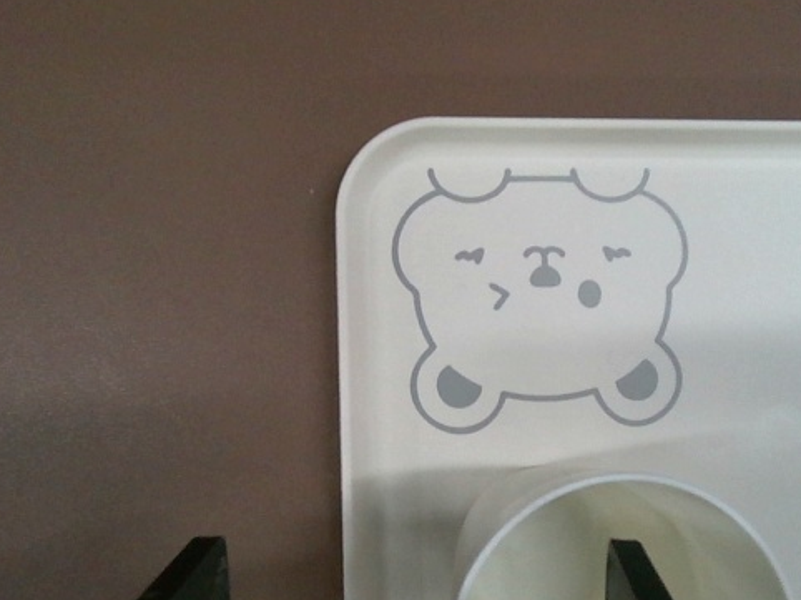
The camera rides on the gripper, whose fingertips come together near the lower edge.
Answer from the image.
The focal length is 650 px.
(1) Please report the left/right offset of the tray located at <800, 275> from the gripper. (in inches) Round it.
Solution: 5 in to the right
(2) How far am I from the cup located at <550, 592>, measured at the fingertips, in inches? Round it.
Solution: 3 in
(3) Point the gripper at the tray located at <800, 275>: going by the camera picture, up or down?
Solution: up
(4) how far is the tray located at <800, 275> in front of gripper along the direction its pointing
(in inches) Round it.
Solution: 3 in
